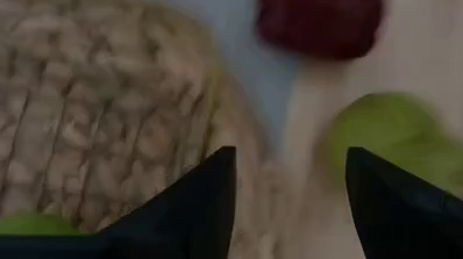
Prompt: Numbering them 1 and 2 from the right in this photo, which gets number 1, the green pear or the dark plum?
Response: The green pear

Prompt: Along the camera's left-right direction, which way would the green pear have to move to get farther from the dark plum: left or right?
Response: Right

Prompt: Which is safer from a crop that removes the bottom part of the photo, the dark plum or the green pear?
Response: The dark plum

